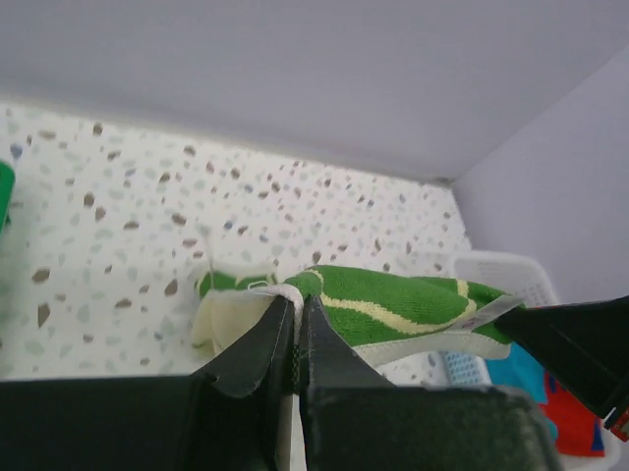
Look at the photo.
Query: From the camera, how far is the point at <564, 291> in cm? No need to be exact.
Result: Around 70 centimeters.
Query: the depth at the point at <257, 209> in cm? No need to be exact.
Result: Around 61 centimeters.
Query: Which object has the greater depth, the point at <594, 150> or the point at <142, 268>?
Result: The point at <594, 150>.
